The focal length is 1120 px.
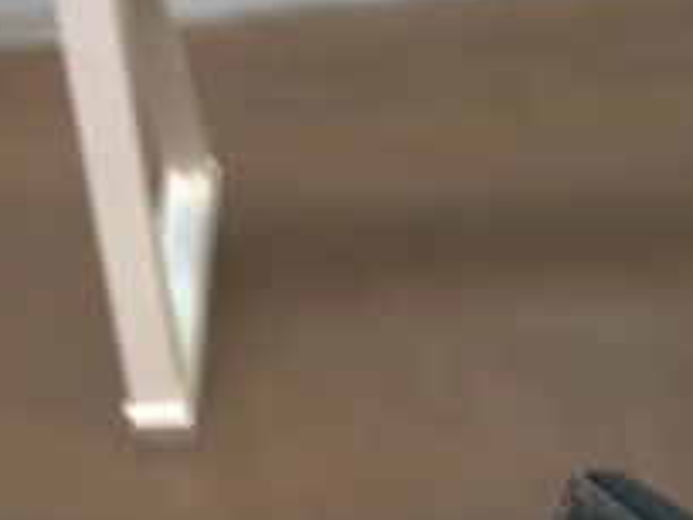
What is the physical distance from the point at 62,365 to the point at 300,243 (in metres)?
0.128

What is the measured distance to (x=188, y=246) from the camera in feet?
1.703

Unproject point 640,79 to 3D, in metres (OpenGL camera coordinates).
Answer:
(0.146, 0.094, -0.617)

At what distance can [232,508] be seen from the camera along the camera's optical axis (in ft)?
1.406

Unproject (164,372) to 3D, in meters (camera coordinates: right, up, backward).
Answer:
(-0.072, -0.044, -0.440)

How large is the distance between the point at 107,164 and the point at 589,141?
0.904 ft

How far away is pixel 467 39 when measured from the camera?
66.3cm

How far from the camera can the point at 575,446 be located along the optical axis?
0.444 meters

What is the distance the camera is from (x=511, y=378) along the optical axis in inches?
18.54

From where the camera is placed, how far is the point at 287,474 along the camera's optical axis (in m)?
0.438

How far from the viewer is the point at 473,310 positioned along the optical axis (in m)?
0.499

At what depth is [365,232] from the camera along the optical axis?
541 millimetres

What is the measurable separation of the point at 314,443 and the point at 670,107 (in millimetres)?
269

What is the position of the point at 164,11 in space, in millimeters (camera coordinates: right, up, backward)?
(-77, 106, -469)

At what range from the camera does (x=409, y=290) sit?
0.510 m
